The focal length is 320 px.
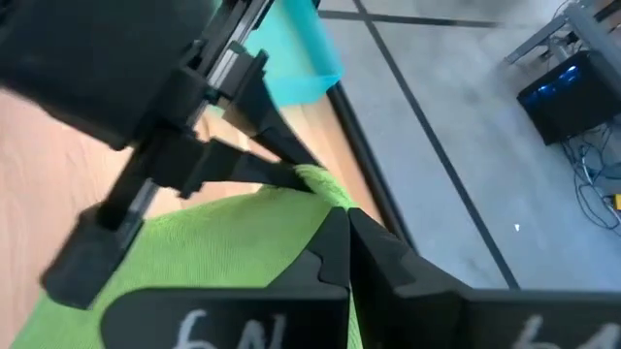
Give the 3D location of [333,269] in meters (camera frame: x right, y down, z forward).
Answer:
(0.005, 0.020, 0.066)

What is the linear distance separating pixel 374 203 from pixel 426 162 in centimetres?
144.1

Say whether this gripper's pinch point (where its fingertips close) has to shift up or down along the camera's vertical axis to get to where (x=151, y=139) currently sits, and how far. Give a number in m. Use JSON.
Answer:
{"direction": "up", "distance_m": 0.034}

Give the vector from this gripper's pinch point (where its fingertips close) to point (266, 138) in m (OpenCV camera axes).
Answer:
(-0.033, -0.037, 0.051)

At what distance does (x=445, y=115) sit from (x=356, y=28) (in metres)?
0.79

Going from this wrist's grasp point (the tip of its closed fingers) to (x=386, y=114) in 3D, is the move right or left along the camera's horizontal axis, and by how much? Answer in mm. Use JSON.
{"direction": "right", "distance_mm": 416}

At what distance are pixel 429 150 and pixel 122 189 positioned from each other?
1829mm

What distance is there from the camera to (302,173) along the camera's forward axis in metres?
0.17

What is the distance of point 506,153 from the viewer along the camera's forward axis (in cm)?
206.2

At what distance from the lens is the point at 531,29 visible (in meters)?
3.09

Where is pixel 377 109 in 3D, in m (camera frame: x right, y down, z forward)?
(0.377, -0.370, 1.786)

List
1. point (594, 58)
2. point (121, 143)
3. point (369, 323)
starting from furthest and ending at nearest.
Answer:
1. point (594, 58)
2. point (121, 143)
3. point (369, 323)

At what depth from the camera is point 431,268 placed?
67 mm

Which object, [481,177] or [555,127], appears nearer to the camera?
[481,177]

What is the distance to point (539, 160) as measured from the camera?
7.125ft

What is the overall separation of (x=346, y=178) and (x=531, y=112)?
101.92 inches

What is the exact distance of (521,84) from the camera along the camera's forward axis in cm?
254.2

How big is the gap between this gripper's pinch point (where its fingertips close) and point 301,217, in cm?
6.7

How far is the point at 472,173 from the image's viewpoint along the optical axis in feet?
6.10

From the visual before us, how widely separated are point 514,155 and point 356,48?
1.26m

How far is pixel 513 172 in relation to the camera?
79.21 inches

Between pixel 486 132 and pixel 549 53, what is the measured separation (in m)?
1.29

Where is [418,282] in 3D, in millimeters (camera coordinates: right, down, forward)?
(20, 20, 60)

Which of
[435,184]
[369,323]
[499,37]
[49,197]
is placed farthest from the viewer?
[499,37]

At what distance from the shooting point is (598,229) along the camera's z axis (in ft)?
6.84

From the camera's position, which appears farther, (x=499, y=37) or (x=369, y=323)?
(x=499, y=37)

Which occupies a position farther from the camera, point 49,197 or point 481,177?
point 481,177
